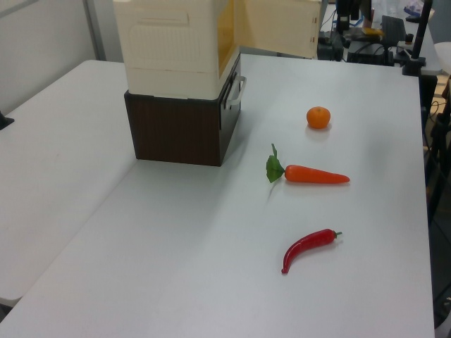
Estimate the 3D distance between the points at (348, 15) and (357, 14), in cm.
10.2
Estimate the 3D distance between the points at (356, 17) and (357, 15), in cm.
0.8
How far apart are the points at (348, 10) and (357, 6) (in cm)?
9.8
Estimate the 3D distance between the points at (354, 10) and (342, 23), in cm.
10.0
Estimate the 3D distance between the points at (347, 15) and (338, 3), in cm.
4.7
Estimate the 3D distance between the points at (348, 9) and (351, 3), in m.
0.01
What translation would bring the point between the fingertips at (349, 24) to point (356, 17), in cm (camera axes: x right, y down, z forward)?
2.6, -2.6, 2.5
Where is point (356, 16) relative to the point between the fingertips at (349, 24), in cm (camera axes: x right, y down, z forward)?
2.4, -2.9, 2.4
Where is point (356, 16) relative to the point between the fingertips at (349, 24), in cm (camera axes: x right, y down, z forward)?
2.6, -2.9, 2.3
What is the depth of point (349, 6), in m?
1.08
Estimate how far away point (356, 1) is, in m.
1.16
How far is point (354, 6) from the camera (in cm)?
116.2
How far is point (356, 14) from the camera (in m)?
1.17
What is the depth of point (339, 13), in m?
1.07
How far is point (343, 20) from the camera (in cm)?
109.9
